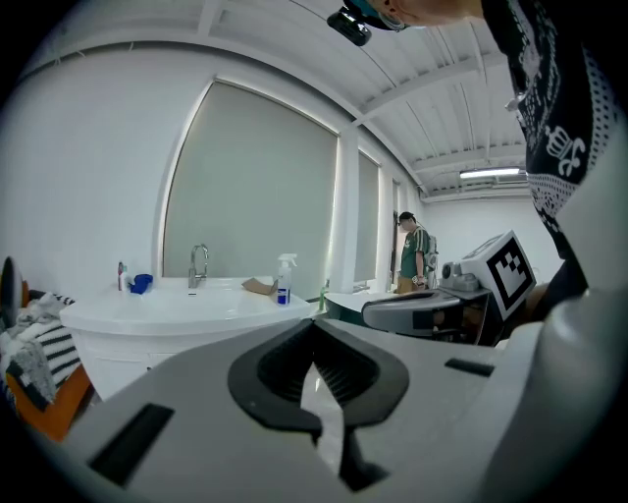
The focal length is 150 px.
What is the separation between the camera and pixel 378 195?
2.318 meters

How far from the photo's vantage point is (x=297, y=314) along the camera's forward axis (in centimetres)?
60.6

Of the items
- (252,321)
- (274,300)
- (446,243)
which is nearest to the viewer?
(252,321)

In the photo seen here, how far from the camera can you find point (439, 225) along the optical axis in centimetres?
300.5

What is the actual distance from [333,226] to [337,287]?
0.704 m

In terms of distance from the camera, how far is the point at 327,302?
1.173m

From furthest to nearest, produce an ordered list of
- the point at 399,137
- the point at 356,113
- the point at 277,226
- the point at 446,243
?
the point at 446,243 → the point at 399,137 → the point at 356,113 → the point at 277,226

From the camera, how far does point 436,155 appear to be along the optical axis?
2.107 meters

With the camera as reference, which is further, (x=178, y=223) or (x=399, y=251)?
(x=399, y=251)

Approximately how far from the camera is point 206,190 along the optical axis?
0.906 m

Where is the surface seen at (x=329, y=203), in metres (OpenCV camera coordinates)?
(0.201, -0.502, 1.651)

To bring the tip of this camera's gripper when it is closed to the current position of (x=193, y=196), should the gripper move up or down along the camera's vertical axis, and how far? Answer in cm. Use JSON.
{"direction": "up", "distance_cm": 41.2}

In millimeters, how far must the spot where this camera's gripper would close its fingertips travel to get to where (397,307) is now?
75

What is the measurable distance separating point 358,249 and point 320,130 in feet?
5.345

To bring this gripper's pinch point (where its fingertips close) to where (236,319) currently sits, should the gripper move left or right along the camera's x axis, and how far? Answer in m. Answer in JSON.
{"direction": "left", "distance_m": 0.271}

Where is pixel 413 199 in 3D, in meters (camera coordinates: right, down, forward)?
(2.376, -1.110, 2.958)

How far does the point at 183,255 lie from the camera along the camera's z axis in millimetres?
833

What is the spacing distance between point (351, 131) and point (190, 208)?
204.5 centimetres

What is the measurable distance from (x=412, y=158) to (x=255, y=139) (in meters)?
3.012

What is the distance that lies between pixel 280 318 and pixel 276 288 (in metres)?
0.279

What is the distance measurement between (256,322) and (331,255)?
1.291m

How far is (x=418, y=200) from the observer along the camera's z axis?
320.5 centimetres

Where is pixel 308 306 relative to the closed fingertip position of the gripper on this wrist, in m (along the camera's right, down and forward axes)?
(-0.022, 0.212, 0.532)

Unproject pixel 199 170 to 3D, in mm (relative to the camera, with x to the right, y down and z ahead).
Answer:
(-821, -566, 856)

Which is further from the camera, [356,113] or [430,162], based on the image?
[430,162]

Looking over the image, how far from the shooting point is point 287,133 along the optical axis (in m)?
1.277

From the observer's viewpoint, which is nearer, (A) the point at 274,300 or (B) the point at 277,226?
(A) the point at 274,300
